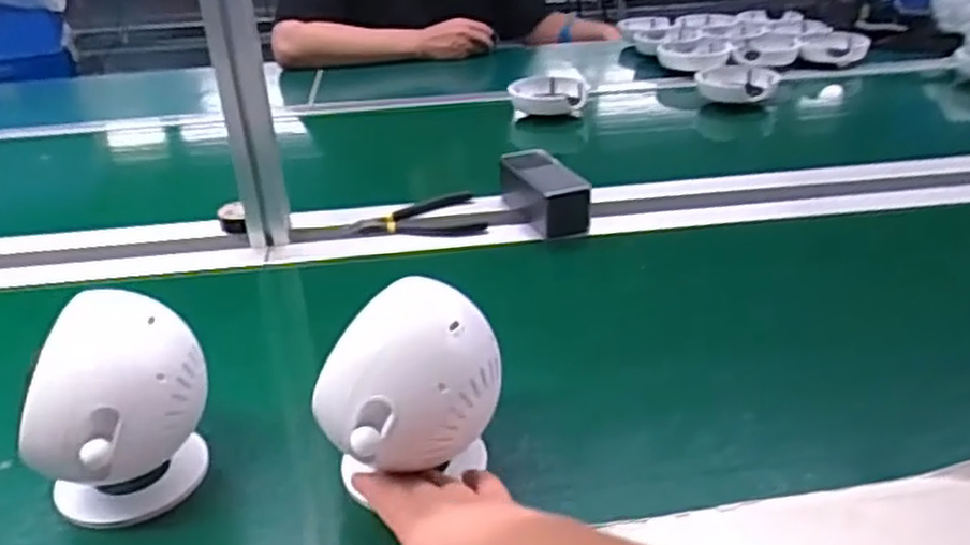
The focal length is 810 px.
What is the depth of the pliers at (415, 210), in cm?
88.1
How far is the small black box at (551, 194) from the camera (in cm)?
86.5
